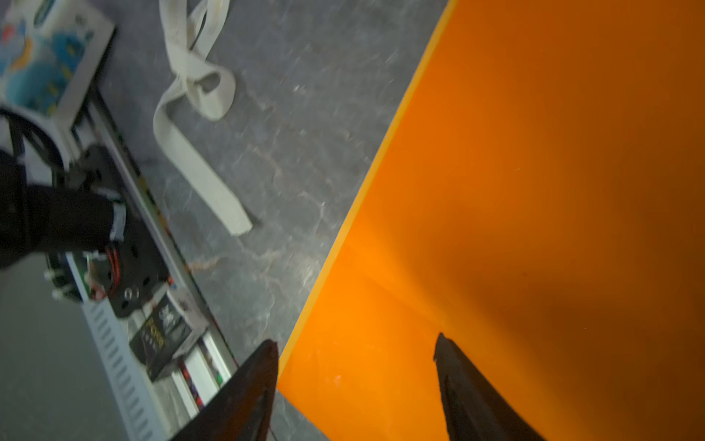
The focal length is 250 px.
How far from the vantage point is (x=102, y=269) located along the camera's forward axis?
265 mm

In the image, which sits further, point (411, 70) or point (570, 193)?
point (411, 70)

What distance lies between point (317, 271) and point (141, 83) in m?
0.317

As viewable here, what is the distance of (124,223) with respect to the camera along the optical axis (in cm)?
26.3

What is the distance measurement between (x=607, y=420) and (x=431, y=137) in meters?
0.202

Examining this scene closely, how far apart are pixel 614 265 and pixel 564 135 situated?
0.086 meters

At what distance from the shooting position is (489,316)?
0.172 meters

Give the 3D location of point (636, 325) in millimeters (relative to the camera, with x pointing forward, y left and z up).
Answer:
(151, -171, -65)

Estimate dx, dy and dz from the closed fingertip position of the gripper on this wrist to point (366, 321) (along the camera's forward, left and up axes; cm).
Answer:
(10.0, -0.9, -3.0)

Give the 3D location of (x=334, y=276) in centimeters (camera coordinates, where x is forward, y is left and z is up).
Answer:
(20.6, 1.8, -5.0)

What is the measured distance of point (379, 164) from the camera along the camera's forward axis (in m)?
0.207

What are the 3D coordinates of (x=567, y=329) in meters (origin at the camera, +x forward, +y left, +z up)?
(0.159, -0.137, -0.071)

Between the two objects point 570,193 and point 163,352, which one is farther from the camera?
point 163,352

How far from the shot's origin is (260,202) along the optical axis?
236mm

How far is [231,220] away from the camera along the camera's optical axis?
0.241m

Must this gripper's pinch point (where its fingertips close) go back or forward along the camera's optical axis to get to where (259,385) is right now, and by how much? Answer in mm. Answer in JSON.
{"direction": "back", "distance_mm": 17}

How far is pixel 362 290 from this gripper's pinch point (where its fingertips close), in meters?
0.104

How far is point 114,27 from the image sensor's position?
0.327 metres

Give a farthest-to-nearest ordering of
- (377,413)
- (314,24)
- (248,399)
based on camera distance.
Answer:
(314,24), (377,413), (248,399)

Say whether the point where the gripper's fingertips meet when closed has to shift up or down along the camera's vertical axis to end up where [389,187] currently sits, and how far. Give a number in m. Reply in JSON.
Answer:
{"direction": "up", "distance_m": 0.070}

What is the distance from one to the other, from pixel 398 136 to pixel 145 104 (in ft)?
1.015

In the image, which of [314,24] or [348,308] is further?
[314,24]

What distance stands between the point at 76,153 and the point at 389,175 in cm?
40.3

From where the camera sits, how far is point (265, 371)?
0.082 metres

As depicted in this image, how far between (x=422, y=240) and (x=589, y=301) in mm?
109

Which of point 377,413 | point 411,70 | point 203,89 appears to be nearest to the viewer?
point 377,413

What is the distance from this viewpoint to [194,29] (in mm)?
283
